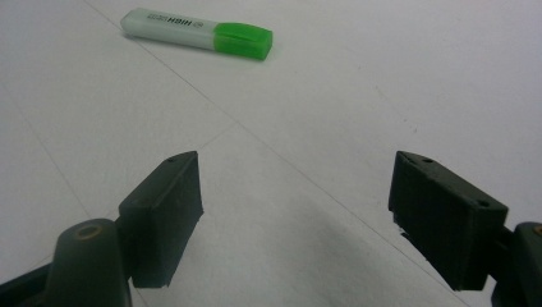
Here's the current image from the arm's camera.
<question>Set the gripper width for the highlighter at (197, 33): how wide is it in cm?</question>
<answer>2.2cm.</answer>
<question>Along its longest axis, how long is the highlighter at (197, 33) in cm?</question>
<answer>12.0cm.</answer>
